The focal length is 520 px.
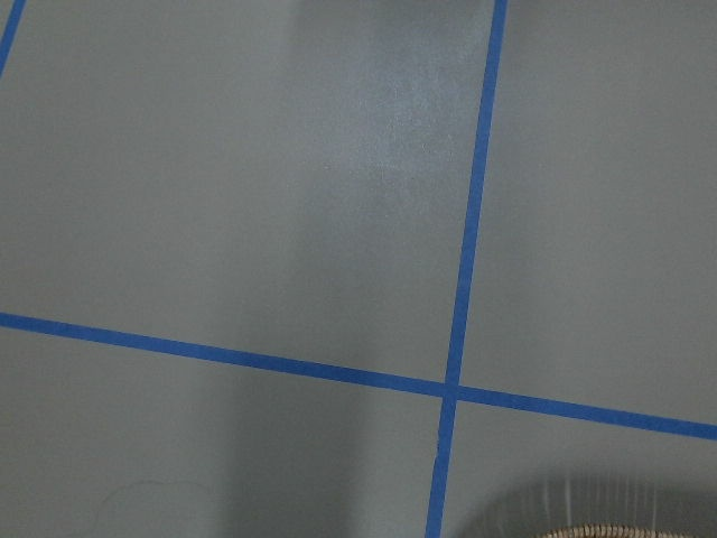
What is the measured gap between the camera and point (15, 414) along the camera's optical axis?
0.369 metres

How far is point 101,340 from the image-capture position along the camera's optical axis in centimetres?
37.7

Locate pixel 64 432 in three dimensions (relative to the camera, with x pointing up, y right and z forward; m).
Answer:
(-0.117, -0.209, 0.365)

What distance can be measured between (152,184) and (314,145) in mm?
128

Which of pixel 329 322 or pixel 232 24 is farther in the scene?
pixel 232 24

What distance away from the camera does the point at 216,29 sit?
42.2 cm

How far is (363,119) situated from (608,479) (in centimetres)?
31.2

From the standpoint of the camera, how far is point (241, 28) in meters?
0.422

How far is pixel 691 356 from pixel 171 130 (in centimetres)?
42.0

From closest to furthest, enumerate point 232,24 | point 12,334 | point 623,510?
point 623,510
point 12,334
point 232,24

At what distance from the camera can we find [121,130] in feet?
1.338

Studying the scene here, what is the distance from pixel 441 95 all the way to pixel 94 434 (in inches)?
14.13

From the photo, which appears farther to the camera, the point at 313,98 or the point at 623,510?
the point at 313,98

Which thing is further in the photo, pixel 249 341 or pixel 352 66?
pixel 352 66

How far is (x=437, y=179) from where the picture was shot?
39.2 cm

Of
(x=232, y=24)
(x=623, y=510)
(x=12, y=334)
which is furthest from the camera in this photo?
(x=232, y=24)

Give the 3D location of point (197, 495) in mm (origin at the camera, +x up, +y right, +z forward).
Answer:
(-157, -111, 355)

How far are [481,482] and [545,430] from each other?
0.185 feet

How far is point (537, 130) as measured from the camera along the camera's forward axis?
0.397 metres

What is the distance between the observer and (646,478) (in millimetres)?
348

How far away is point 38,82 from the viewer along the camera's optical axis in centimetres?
41.8

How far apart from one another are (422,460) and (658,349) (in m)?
0.183

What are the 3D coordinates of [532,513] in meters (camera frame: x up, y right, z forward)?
(-0.166, 0.117, 0.346)
